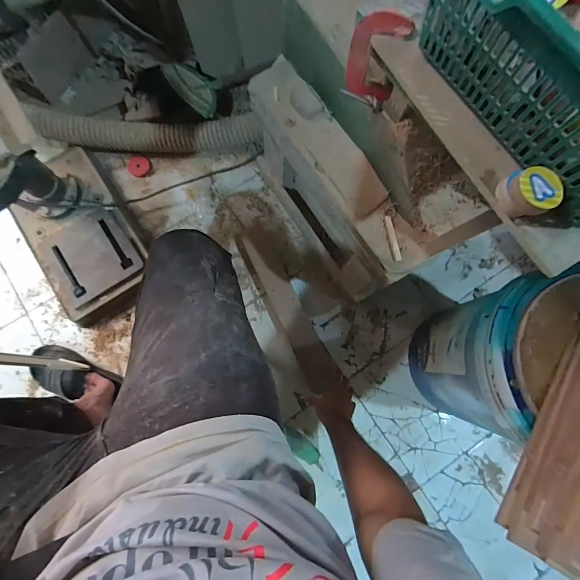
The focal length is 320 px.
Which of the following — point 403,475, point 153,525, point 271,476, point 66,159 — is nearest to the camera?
point 153,525

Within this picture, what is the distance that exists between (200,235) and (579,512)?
0.60m

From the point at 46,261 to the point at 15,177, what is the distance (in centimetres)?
52.3

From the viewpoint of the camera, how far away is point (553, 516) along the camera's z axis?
0.35m

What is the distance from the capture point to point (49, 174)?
772mm

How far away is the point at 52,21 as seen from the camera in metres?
0.82

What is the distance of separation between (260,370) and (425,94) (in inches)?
14.54

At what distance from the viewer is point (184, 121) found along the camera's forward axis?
0.83m

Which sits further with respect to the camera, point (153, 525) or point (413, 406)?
point (413, 406)

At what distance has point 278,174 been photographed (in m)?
0.78

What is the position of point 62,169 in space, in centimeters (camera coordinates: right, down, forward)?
(-60.8, -32.0, 83.3)

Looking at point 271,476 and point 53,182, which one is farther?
point 53,182

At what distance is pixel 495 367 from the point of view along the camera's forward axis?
0.47 m

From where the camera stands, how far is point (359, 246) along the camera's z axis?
568mm

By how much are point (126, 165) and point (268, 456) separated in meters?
0.89

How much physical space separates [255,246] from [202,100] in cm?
39.3

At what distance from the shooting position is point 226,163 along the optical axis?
92.7cm

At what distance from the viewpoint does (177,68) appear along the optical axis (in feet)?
2.83

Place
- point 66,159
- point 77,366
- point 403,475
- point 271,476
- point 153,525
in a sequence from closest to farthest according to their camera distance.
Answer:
1. point 153,525
2. point 271,476
3. point 77,366
4. point 403,475
5. point 66,159

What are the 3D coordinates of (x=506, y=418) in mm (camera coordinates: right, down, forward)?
(309, 184, 468)

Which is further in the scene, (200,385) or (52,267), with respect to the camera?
(52,267)

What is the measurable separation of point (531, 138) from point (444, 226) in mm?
303

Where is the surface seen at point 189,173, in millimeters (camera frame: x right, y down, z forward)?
(-283, -326, 893)
